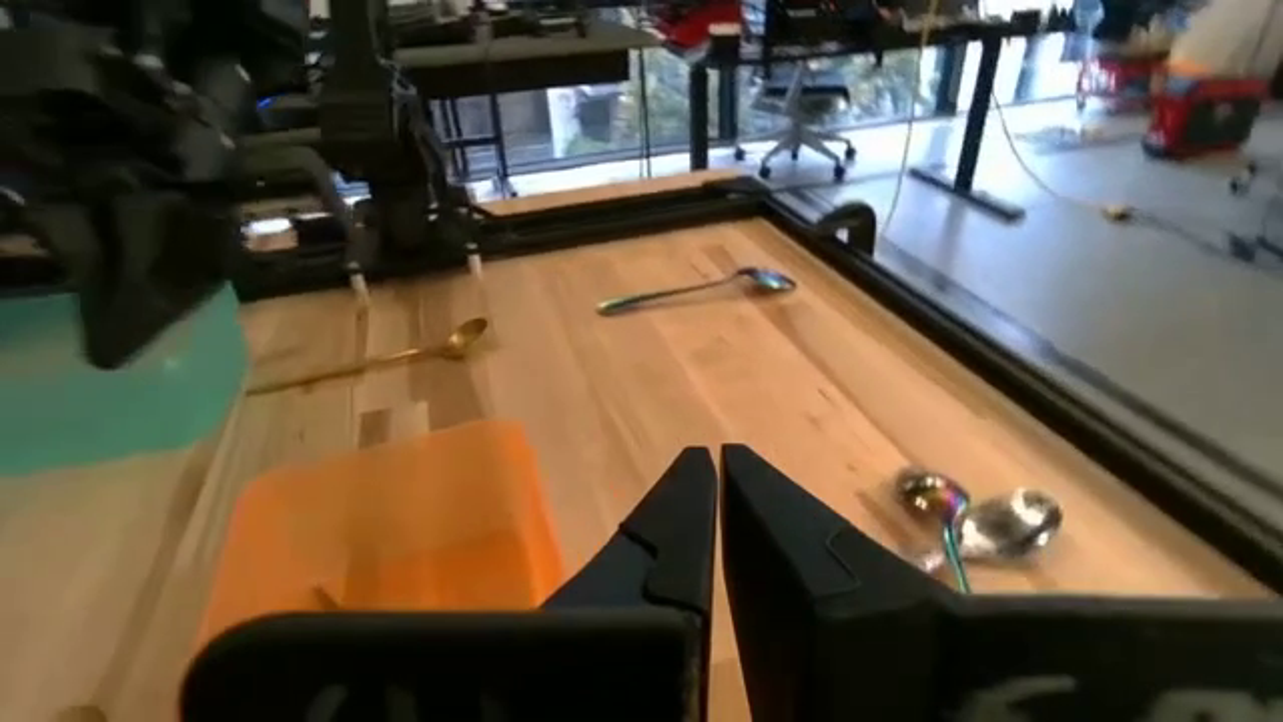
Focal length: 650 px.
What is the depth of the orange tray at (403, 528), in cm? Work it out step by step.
Physical size ≈ 14.6 cm
Edges: (225, 544), (546, 510)
Size in the image = √((546 - 225)² + (544 - 510)²) = 323 px
Depth = focal length · physical size / size in the image = 650 · 14.6 / 323 = 29.4 cm
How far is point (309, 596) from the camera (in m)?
0.31
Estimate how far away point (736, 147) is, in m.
3.58
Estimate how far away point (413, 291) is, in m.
0.59
